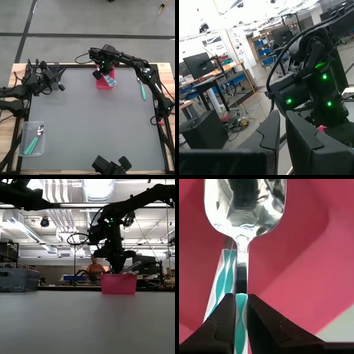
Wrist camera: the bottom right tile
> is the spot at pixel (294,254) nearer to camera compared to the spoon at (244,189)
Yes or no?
no
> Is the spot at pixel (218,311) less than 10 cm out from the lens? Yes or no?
yes
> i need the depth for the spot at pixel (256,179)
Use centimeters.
10.0 cm
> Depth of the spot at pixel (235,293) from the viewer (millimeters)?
103 mm
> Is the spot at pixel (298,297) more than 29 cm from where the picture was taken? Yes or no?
no
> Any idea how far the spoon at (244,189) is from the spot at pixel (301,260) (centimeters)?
10.1 cm
